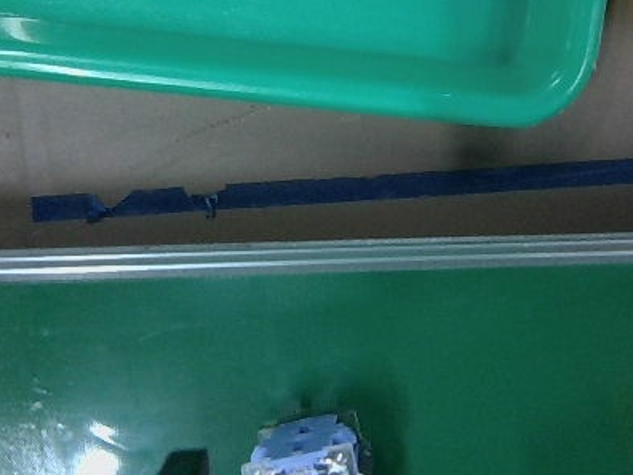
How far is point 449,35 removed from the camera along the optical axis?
269mm

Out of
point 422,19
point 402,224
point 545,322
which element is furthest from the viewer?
point 402,224

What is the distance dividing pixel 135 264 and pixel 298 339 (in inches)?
2.13

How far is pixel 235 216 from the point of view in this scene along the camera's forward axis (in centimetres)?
29.3

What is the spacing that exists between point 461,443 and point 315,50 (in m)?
0.146

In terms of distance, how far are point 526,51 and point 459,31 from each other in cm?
2.6

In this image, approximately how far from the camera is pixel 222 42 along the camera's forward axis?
0.272m

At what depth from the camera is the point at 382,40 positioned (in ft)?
0.891

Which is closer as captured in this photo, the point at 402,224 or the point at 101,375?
the point at 101,375

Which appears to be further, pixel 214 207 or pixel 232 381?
pixel 214 207

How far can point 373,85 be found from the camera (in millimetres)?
254

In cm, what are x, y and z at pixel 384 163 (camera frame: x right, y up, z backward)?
(2.6, 2.8, -28.5)

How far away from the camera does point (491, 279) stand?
0.222m

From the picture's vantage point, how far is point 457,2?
266 mm

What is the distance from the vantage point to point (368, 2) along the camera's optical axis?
268mm

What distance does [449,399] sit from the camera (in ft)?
0.763

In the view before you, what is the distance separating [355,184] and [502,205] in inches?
2.29

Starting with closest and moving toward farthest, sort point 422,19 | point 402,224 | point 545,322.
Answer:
1. point 545,322
2. point 422,19
3. point 402,224

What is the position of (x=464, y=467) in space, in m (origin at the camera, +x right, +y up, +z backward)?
(0.047, -0.073, -0.238)

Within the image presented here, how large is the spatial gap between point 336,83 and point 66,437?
0.143m

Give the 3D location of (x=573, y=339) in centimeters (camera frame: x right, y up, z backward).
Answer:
(7.9, -3.2, -22.5)

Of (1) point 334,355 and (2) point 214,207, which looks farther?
(2) point 214,207

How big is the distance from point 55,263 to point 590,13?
191 millimetres
